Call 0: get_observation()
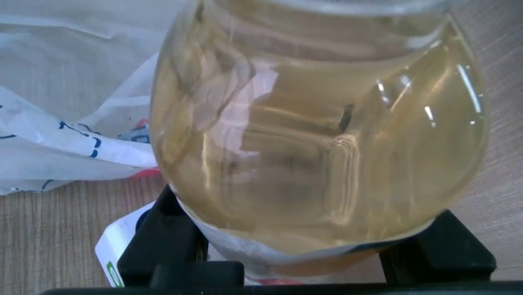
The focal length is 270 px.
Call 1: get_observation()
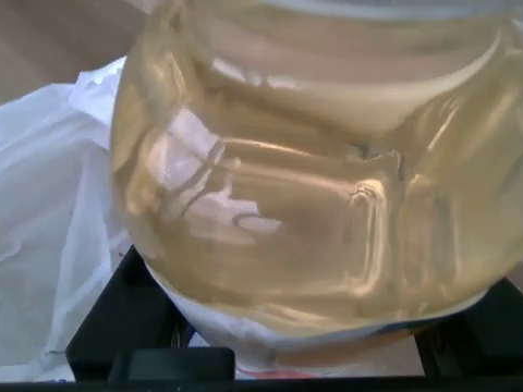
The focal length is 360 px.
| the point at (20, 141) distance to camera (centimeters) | 18.4 |
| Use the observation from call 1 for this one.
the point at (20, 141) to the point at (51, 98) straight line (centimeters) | 3.2 |
